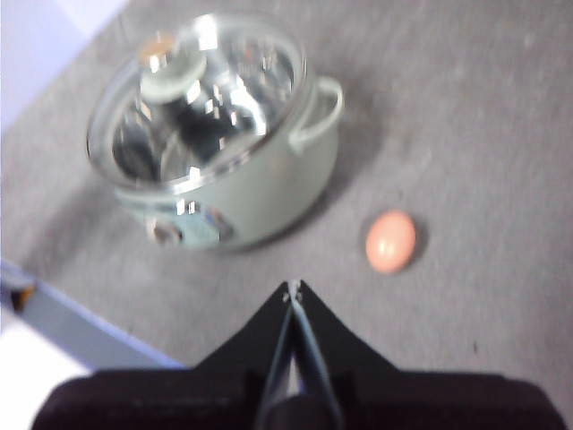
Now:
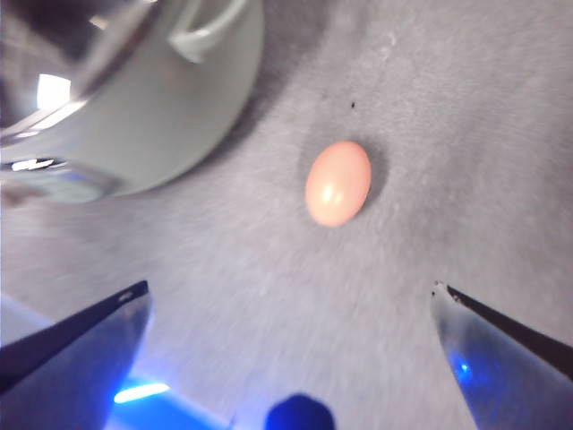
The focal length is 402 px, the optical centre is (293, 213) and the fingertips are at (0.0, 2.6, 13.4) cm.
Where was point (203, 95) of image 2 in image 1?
[298, 178]
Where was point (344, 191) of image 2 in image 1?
[395, 244]
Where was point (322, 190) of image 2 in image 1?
[379, 243]
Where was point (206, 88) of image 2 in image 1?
[301, 174]
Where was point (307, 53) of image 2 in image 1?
[367, 162]
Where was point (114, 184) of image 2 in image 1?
[228, 234]
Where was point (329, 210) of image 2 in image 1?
[384, 260]
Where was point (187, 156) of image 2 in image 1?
[280, 219]
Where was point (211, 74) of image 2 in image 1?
[305, 167]
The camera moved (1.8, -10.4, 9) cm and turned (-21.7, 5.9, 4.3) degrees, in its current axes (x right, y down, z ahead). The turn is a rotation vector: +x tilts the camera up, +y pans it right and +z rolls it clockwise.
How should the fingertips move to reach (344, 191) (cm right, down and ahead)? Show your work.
Same point in image 1: (395, 244)
Lens distortion: small
With the camera's turn undone = (395, 244) rotated by (21.7, -5.9, -4.3) degrees = (351, 82)
Disparity in y = 82 − 191 = -109 px
Pixels from centre = 82 − 213 = -131 px
Depth = (focal length × move down − pixels from centre × move ahead) ÷ disparity = (402 × (-10.4) − (-131) × 9) ÷ (-109) = (-4180.8 − (-1179)) ÷ (-109) = -3001.8 ÷ (-109) = 27.5 cm
Right of the camera = (x − centre x) × depth ÷ focal length = (344 − 293) × 27.5 ÷ 402 = 3.5 cm
Down from the camera = (y − centre y) × depth ÷ focal length = (191 − 213) × 27.5 ÷ 402 = -1.5 cm
From the fingertips = (right, down, depth) − fingertips = (3.5, -1.5, 27.5) − (0.0, 2.6, 13.4) = (3.5, -4.1, 14.1) cm
Would the fingertips close on that exact spot? no
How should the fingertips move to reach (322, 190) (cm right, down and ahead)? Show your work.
Same point in image 1: (379, 243)
Lens distortion: small
With the camera's turn undone = (379, 243) rotated by (21.7, -5.9, -4.3) degrees = (335, 82)
Disparity in y = 82 − 190 = -108 px
Pixels from centre = 82 − 213 = -131 px
Depth = (focal length × move down − pixels from centre × move ahead) ÷ disparity = (402 × (-10.4) − (-131) × 9) ÷ (-108) = (-4180.8 − (-1179)) ÷ (-108) = -3001.8 ÷ (-108) = 27.8 cm
Right of the camera = (x − centre x) × depth ÷ focal length = (322 − 293) × 27.8 ÷ 402 = 2.0 cm
Down from the camera = (y − centre y) × depth ÷ focal length = (190 − 213) × 27.8 ÷ 402 = -1.6 cm
From the fingertips = (right, down, depth) − fingertips = (2.0, -1.6, 27.8) − (0.0, 2.6, 13.4) = (2.0, -4.2, 14.4) cm
Would the fingertips close on that exact spot? no
